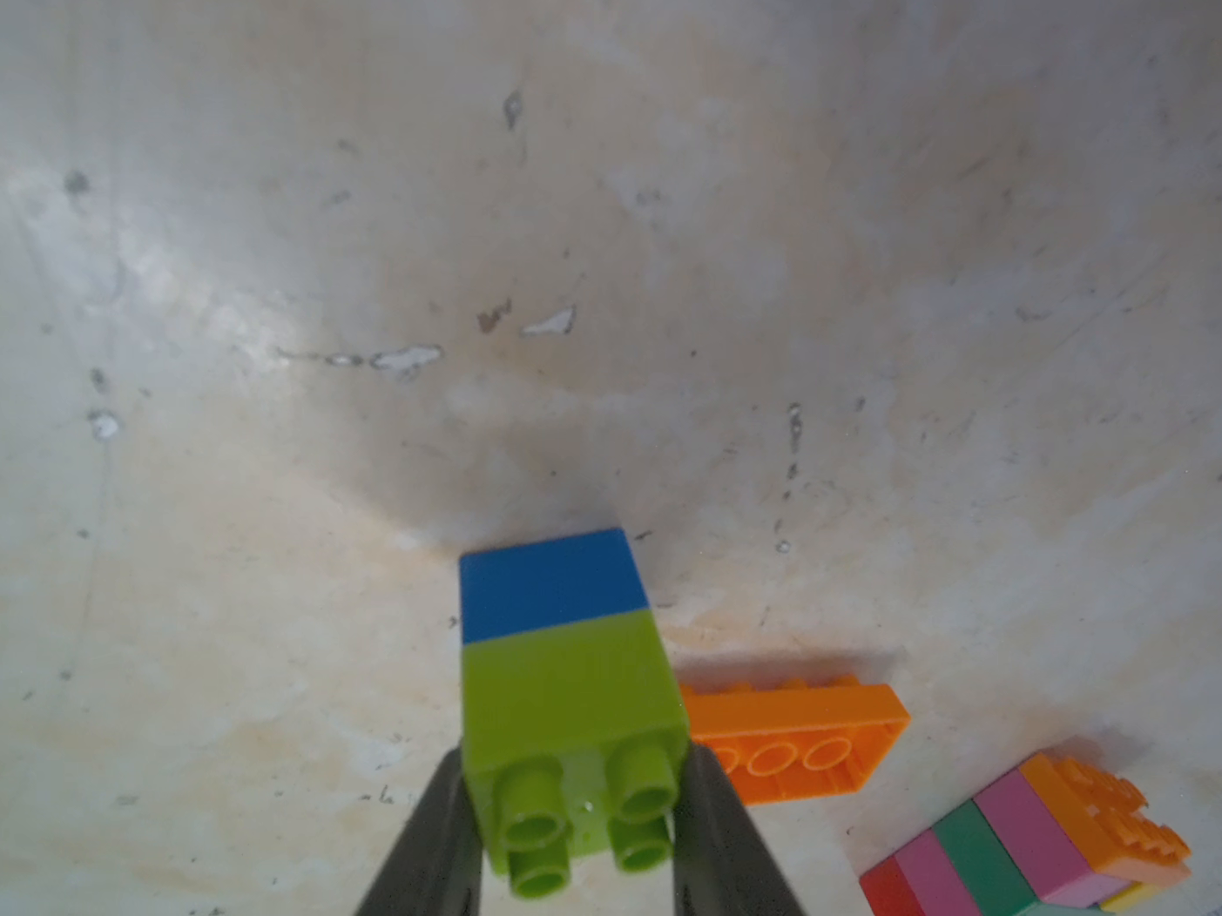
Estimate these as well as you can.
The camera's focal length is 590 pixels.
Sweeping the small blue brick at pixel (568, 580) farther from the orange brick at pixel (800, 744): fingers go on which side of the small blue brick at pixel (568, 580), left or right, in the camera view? right
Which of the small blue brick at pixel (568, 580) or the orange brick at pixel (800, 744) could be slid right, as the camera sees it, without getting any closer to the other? the orange brick
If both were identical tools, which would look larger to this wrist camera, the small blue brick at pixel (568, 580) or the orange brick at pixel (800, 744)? the small blue brick
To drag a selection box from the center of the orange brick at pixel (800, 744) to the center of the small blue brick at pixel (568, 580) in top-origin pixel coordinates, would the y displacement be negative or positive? negative
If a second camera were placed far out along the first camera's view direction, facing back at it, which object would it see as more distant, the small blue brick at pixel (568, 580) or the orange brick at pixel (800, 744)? the small blue brick
